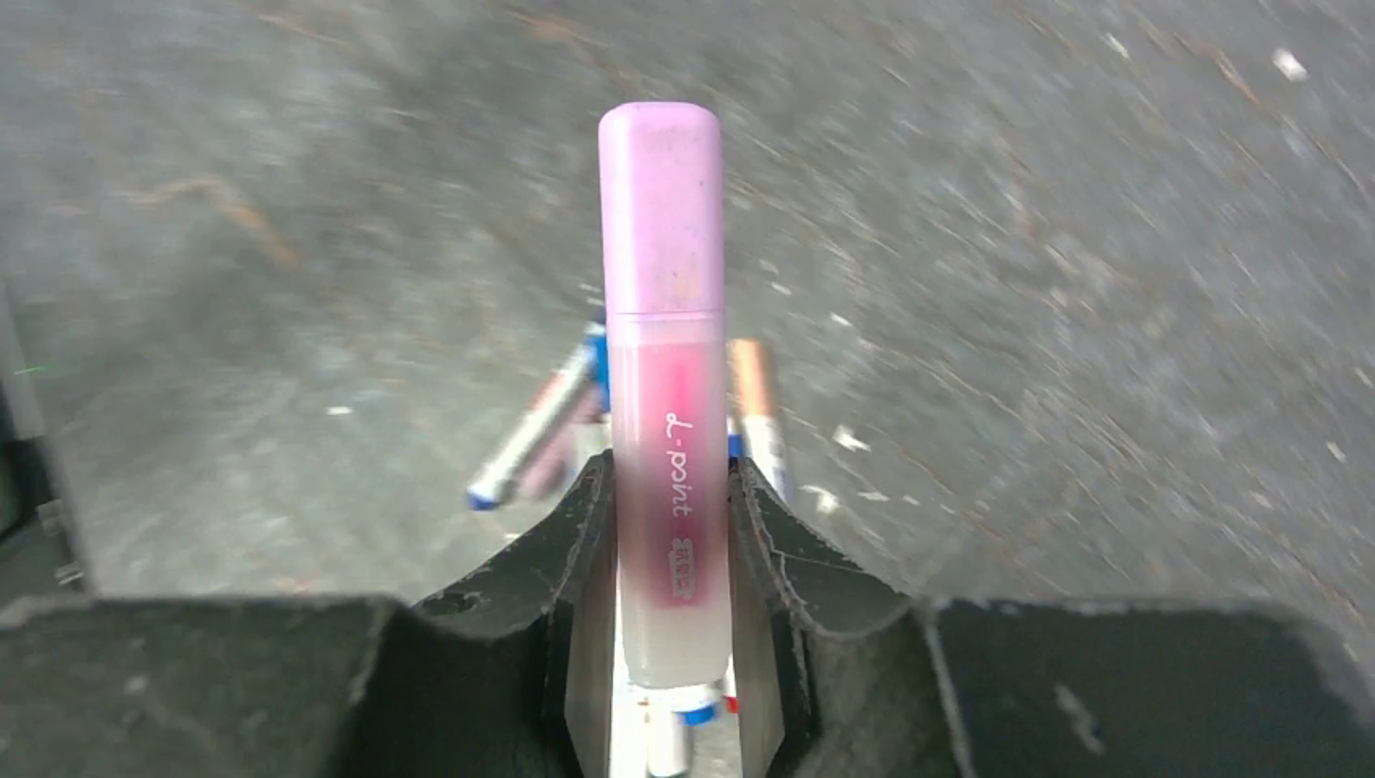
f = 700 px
Q: What does the pink cap located at 660,136 measure across?
A: 23 millimeters.
Q: Which is more close to camera, the blue cap located at 704,717 or the pink cap located at 660,136?
A: The pink cap.
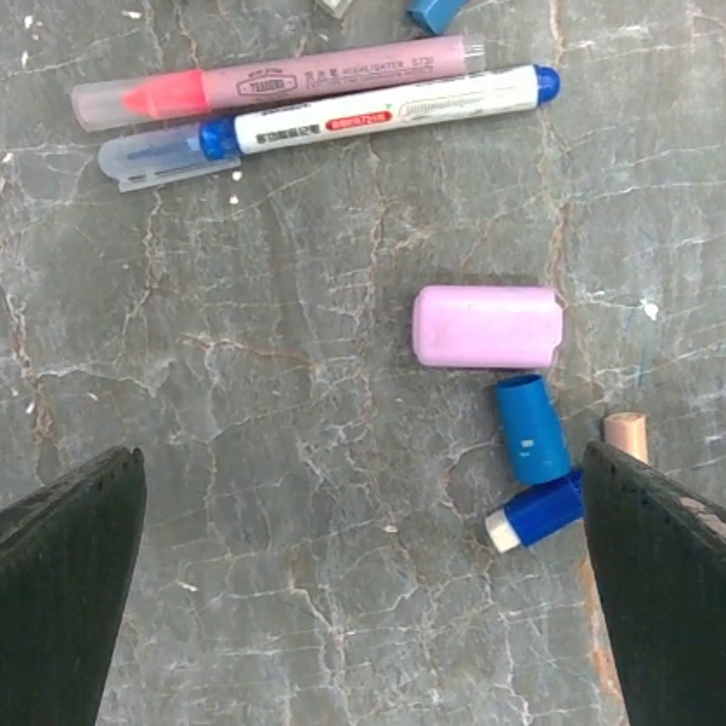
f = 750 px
Q: What does the blue cap located at 534,440 measure across?
A: 17 millimeters.
